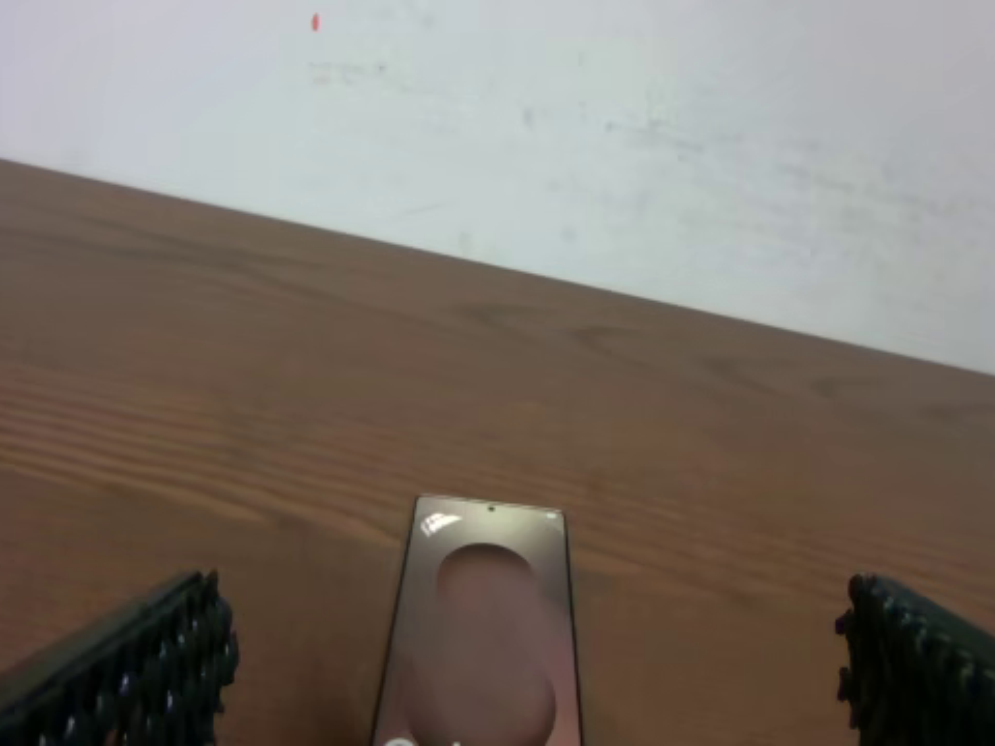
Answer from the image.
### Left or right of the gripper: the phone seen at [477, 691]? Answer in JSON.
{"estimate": "left"}

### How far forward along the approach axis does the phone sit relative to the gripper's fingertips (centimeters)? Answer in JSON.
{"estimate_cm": 11.1}

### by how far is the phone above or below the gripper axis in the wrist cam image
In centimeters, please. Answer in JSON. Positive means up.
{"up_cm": -15.6}

